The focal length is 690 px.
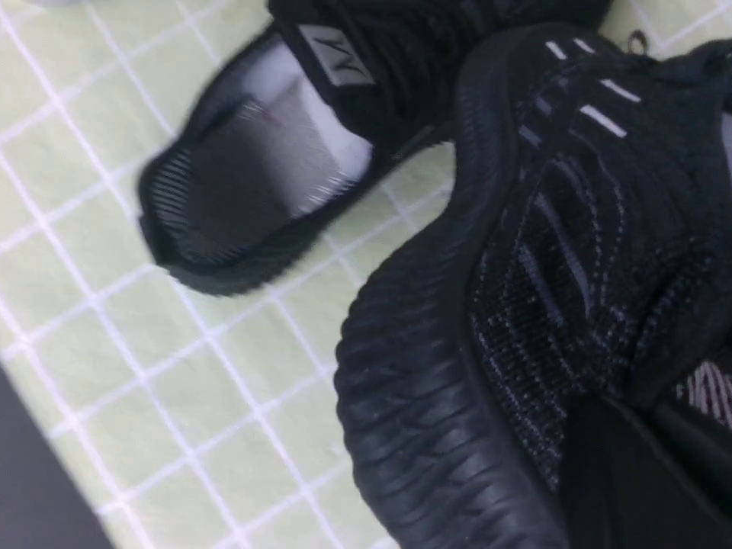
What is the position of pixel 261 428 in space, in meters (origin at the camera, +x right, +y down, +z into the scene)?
(-0.054, 0.081, 0.358)

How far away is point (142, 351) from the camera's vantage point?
35.7cm

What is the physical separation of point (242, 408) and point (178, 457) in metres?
0.041

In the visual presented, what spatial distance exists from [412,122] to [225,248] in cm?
9.1

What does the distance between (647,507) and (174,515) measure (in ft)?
1.045

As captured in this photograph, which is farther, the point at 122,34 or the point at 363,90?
the point at 122,34

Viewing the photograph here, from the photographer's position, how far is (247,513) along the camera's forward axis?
356 millimetres

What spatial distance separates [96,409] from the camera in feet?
1.163

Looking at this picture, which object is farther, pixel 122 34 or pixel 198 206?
pixel 122 34

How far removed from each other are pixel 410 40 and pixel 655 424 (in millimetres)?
222

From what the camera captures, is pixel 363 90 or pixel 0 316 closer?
pixel 363 90

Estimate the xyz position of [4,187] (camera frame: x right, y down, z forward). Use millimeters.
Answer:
(-188, -45, 358)

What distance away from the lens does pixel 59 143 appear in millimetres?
361

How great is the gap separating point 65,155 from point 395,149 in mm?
188

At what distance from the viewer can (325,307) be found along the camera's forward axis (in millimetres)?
364

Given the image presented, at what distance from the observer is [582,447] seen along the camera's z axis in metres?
0.093

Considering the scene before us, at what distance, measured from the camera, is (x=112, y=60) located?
0.364 metres

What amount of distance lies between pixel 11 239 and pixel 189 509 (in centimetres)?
16.8

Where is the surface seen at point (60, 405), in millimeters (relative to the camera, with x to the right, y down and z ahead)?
(-158, 68, 353)

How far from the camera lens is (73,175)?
360 mm

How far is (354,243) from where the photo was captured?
366 millimetres
